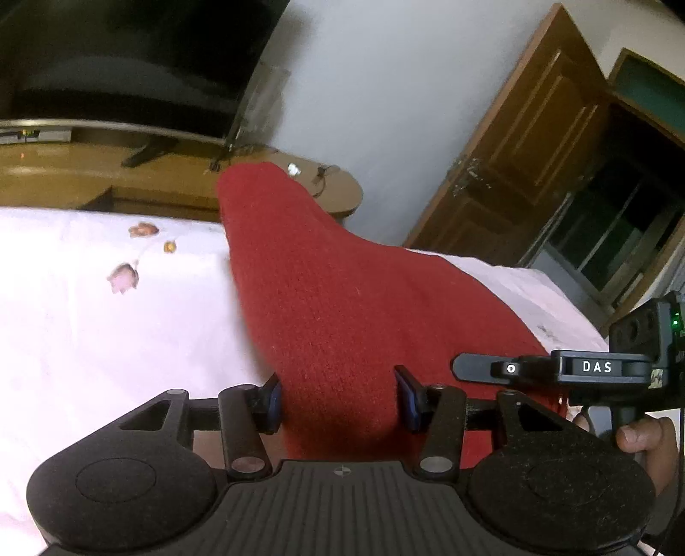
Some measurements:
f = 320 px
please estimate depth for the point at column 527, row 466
Approximately 5.3 cm

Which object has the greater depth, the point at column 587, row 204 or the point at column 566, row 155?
The point at column 587, row 204

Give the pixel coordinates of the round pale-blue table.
Not in view

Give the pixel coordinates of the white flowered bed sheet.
column 86, row 321

